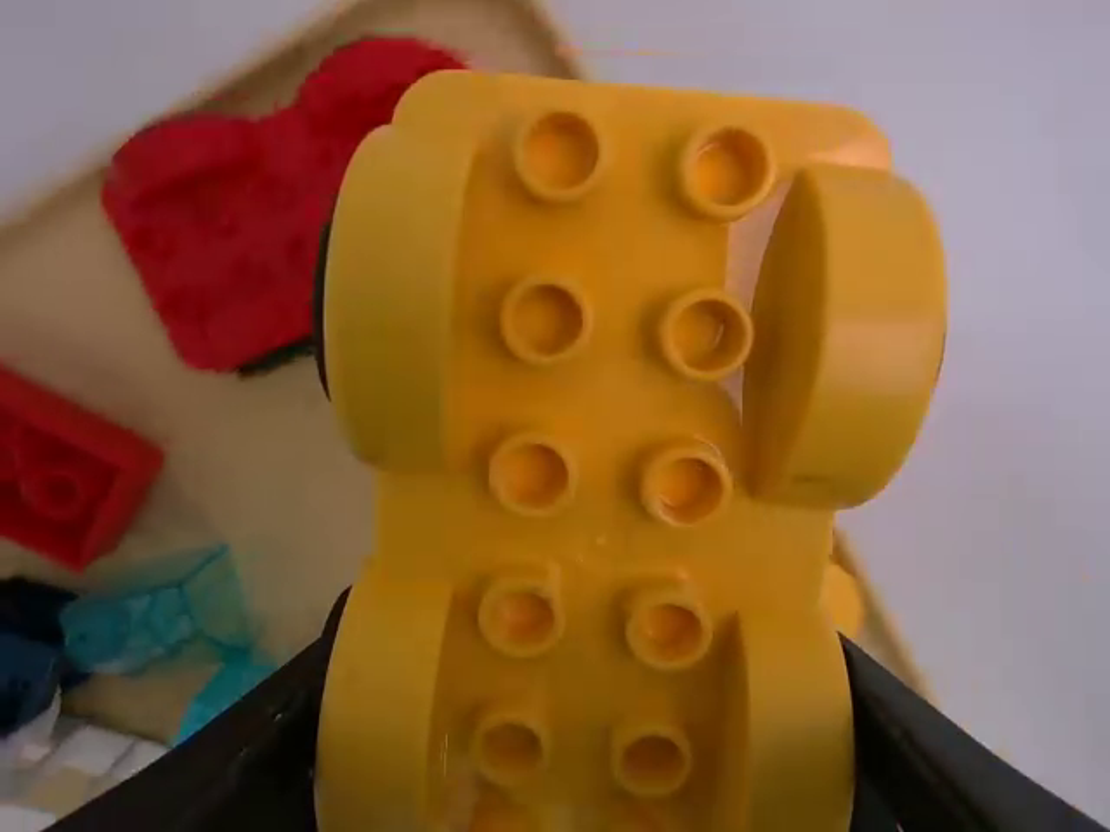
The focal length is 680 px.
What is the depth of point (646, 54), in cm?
18.9
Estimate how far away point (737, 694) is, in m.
0.07
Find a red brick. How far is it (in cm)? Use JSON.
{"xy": [70, 470], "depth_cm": 17.0}
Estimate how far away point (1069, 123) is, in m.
0.20
